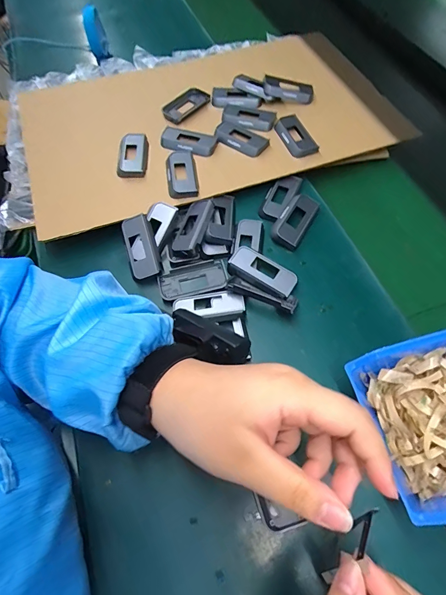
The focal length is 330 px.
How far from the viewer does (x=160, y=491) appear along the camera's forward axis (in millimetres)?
283

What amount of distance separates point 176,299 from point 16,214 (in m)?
0.24

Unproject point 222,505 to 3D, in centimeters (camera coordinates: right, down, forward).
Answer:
(0.0, 17.4, 28.0)

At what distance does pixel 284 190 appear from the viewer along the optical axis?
16.56 inches

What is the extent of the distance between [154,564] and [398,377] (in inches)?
9.76

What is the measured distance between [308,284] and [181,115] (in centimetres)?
30.4

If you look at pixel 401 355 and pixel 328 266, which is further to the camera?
pixel 328 266

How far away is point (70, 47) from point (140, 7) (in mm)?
154

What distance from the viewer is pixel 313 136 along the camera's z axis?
44.0cm

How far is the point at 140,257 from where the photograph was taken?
378 millimetres

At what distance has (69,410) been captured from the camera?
23.2cm

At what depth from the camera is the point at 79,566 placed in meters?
0.24

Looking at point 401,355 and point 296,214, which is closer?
point 401,355

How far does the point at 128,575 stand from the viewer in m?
0.26

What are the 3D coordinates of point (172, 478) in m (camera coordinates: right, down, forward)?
(-0.043, 0.156, 0.288)

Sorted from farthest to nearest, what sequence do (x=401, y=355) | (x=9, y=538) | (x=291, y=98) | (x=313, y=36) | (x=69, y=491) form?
(x=313, y=36)
(x=291, y=98)
(x=401, y=355)
(x=69, y=491)
(x=9, y=538)

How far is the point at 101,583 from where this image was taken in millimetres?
254

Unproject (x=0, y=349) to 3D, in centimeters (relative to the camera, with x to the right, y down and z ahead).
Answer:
(-18.5, 4.3, 27.8)

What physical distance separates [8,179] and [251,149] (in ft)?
1.03

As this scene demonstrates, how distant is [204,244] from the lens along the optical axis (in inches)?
15.06

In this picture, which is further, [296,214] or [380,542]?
[296,214]

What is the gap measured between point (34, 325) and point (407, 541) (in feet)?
1.11

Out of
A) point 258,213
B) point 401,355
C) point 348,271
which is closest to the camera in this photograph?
point 401,355
